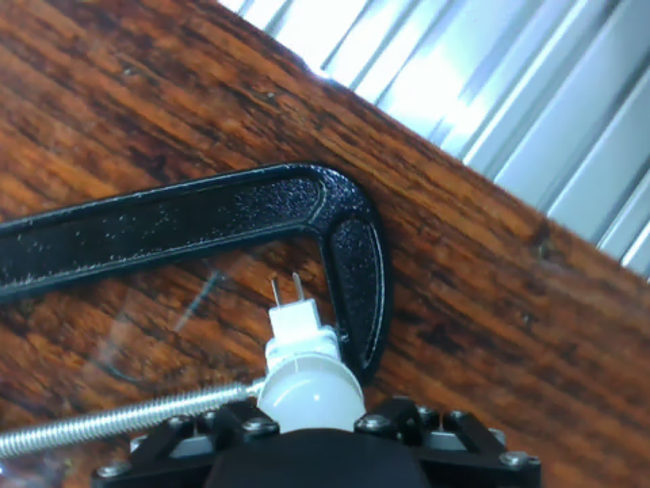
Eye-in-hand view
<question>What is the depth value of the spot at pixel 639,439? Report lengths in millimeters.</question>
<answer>389 millimeters</answer>
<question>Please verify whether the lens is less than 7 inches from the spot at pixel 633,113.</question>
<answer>No</answer>
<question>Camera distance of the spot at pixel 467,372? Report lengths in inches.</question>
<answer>15.0 inches</answer>
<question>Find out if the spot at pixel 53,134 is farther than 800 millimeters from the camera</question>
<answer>No</answer>
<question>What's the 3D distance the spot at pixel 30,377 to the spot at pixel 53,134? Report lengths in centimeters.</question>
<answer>14.4 centimeters</answer>
